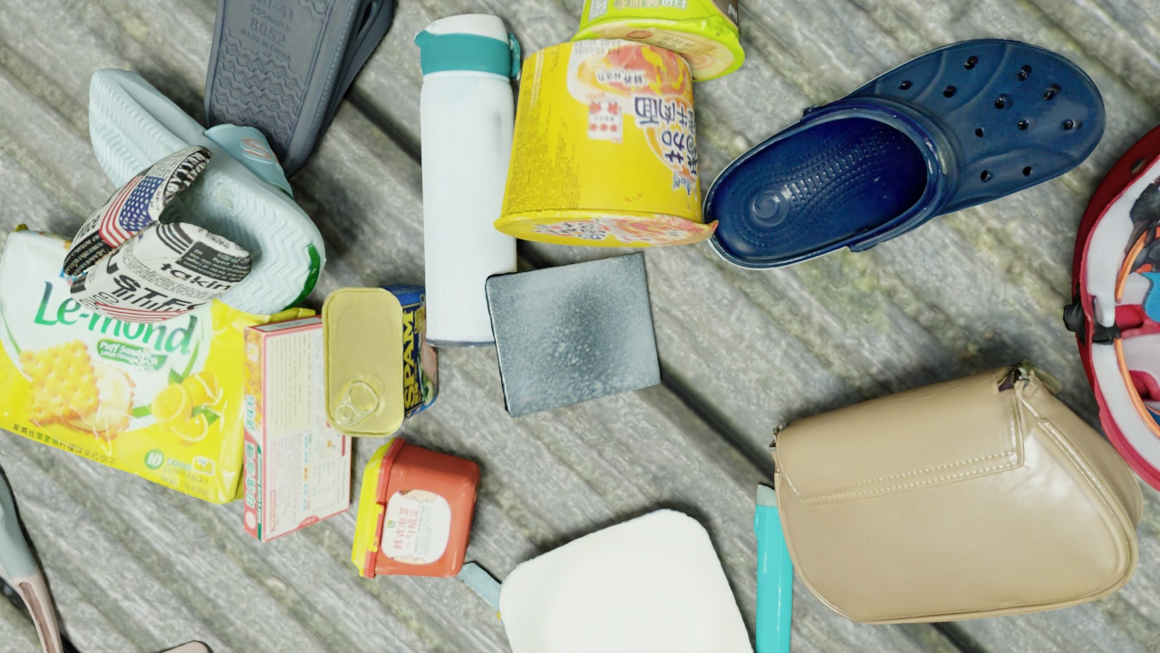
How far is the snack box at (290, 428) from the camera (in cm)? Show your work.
Edges: (298, 319), (297, 530)
Real span ≈ 15.4 cm
Span in the image = √((298 - 297)² + (530 - 319)²) = 211 px
Focal length ≈ 830 px
Depth = focal length × real span / span in the image = 830 × 15.4 / 211 = 60.6 cm
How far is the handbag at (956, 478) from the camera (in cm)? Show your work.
Edges: (775, 494), (1142, 494)
Real span ≈ 23.1 cm
Span in the image = 1142 - 775 = 367 px
Depth = focal length × real span / span in the image = 830 × 23.1 / 367 = 52.2 cm
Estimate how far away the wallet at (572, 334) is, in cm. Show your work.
Edges: (495, 347), (653, 322)
Real span ≈ 11.1 cm
Span in the image = √((653 - 495)² + (347 - 322)²) = 160 px
Depth = focal length × real span / span in the image = 830 × 11.1 / 160 = 57.6 cm
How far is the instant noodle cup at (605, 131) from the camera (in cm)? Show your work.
Edges: (494, 222), (716, 222)
Real span ≈ 14.3 cm
Span in the image = 716 - 494 = 222 px
Depth = focal length × real span / span in the image = 830 × 14.3 / 222 = 53.5 cm
